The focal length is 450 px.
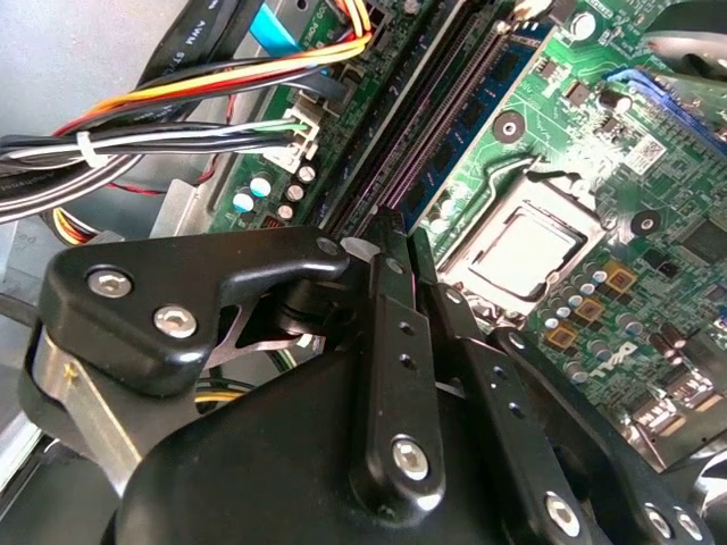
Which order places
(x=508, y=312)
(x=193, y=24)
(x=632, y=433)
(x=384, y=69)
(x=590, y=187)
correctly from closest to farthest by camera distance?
(x=193, y=24) < (x=384, y=69) < (x=590, y=187) < (x=508, y=312) < (x=632, y=433)

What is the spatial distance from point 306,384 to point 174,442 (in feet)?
0.081

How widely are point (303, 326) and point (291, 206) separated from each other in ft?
0.236

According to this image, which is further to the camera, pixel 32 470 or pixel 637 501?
pixel 32 470

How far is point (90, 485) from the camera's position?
21.2cm

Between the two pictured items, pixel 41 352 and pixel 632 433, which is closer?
pixel 41 352

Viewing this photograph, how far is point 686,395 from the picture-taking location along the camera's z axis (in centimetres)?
22.7

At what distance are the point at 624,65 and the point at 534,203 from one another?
55 mm

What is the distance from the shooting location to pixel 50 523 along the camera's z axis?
19.1 centimetres

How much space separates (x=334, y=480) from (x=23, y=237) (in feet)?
0.539

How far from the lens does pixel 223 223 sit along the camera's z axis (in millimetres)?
188

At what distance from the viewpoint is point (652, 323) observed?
0.212m

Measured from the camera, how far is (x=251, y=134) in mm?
130

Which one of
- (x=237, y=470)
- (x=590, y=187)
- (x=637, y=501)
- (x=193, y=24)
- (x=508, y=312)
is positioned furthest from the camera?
(x=508, y=312)

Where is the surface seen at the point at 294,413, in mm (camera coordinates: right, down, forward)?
(-11, 23, 72)

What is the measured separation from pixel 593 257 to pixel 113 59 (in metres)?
0.207

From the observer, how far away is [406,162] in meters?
0.167

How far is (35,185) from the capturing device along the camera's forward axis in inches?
4.66

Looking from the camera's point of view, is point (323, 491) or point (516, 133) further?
point (516, 133)

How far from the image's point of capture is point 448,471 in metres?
0.074

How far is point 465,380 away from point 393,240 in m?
0.061

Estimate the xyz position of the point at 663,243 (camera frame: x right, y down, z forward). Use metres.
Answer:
(0.129, -0.011, 0.190)

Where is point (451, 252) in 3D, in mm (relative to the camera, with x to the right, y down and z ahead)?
(38, -7, 190)
